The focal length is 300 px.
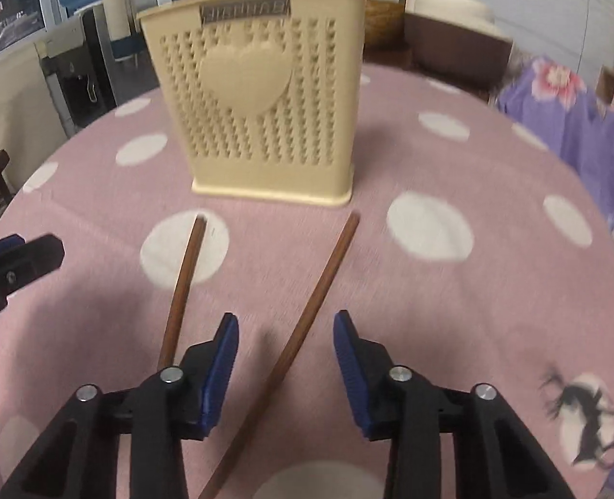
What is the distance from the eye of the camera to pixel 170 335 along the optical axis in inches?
5.91

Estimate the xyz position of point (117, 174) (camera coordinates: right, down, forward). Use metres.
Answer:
(-0.204, -0.081, 0.264)

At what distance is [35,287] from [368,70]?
582 mm

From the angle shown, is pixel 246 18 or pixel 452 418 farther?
pixel 246 18

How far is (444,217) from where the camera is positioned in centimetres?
21.3

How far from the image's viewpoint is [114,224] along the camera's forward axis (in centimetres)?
21.3

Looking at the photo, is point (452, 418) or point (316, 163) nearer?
point (452, 418)

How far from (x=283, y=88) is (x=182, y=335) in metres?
0.154

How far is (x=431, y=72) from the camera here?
480 mm

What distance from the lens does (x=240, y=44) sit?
132mm

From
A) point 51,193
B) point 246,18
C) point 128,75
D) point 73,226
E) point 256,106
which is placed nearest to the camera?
point 246,18

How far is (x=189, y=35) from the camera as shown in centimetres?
13.1

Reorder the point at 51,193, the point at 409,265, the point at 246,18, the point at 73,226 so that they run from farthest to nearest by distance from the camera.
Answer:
the point at 51,193 → the point at 73,226 → the point at 409,265 → the point at 246,18

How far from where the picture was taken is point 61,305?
6.30 inches

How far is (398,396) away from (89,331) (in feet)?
0.604

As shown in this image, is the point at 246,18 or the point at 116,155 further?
the point at 116,155

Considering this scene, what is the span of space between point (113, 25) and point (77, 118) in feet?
1.454

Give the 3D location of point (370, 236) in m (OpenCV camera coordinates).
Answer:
(0.044, -0.009, 0.201)

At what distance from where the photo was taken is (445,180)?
9.63 inches

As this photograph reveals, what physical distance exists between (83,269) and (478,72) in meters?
0.669

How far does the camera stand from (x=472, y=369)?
0.449ft

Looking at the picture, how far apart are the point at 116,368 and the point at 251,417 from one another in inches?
3.36

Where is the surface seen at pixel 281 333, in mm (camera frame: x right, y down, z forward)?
(-13, 46, 156)
